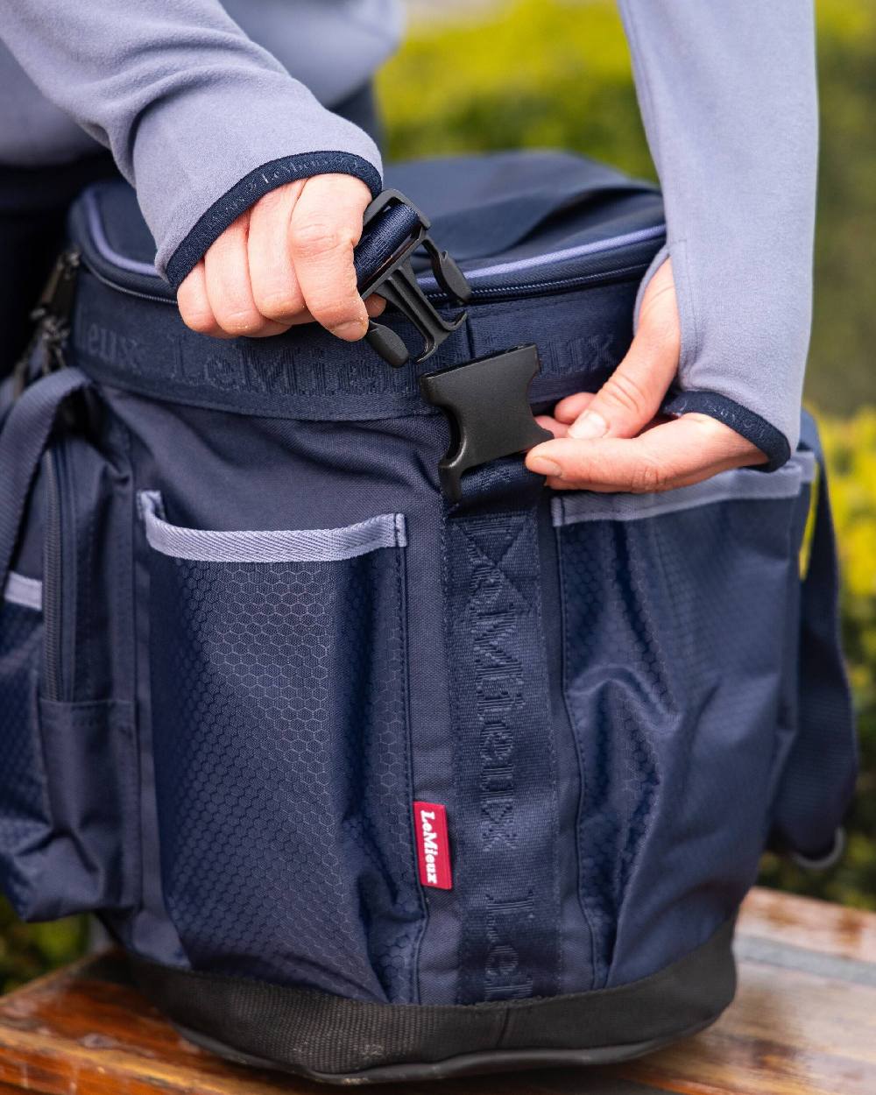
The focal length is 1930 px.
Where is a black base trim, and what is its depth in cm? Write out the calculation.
Position in the image: (438, 1026)
Endpoints: (180, 1026), (727, 1004)
Size in the image = √((727 - 180)² + (1026 - 1004)²) = 547 px
Real size ≈ 26.7 cm
Distance = focal length · real size / size in the image = 1930 · 26.7 / 547 = 94.2 cm
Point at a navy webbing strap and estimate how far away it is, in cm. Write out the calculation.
Position in the image: (500, 738)
Endpoints: (491, 467), (509, 997)
Size in the image = √((509 - 491)² + (997 - 467)²) = 530 px
Real size ≈ 25.2 cm
Distance = focal length · real size / size in the image = 1930 · 25.2 / 530 = 91.8 cm
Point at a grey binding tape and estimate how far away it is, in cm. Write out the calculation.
Position in the image: (267, 539)
Endpoints: (147, 534), (406, 543)
Size in the image = √((406 - 147)² + (543 - 534)²) = 259 px
Real size ≈ 12.2 cm
Distance = focal length · real size / size in the image = 1930 · 12.2 / 259 = 90.9 cm
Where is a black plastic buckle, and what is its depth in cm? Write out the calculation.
Position in the image: (407, 287)
Endpoints: (403, 195), (419, 362)
Size in the image = √((419 - 403)² + (362 - 195)²) = 168 px
Real size ≈ 7.5 cm
Distance = focal length · real size / size in the image = 1930 · 7.5 / 168 = 86.2 cm
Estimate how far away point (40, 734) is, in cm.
100.6
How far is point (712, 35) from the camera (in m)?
0.899
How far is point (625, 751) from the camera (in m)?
0.941
